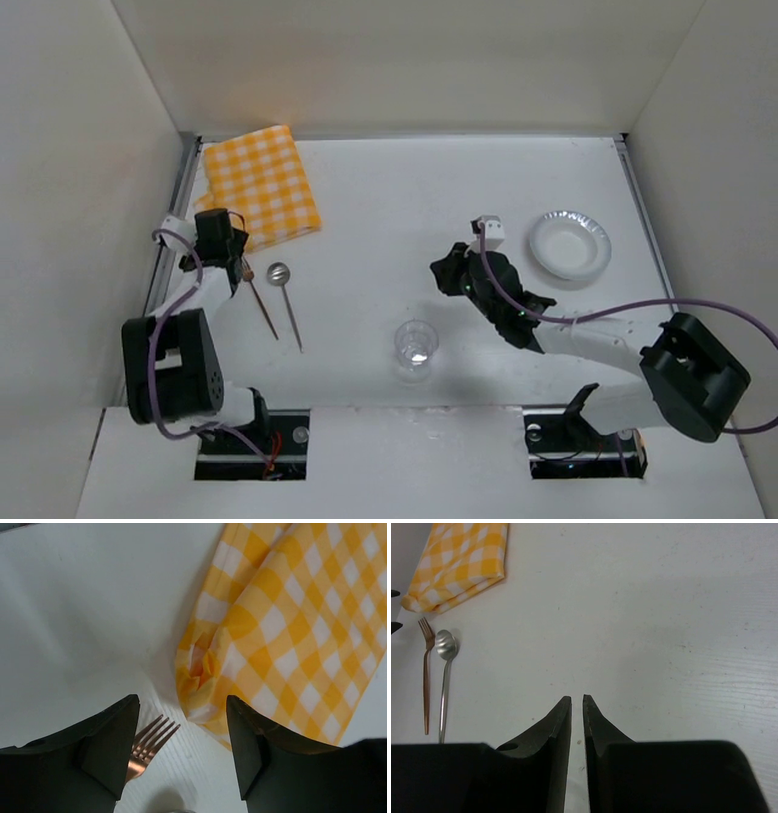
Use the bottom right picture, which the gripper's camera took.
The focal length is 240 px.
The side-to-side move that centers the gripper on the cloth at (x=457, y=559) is 22.1 cm to the left.
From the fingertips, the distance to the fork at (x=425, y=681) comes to 38.4 cm.
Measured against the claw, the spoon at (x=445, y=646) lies left.
